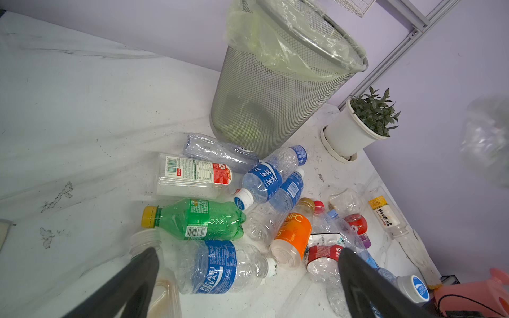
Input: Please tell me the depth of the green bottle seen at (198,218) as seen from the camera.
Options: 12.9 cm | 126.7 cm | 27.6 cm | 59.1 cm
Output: 27.6 cm
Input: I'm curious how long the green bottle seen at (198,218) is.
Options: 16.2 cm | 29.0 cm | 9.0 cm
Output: 16.2 cm
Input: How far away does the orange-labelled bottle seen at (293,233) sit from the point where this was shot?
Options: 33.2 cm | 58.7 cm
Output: 33.2 cm
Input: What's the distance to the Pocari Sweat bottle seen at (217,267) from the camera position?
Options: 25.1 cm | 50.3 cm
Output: 25.1 cm
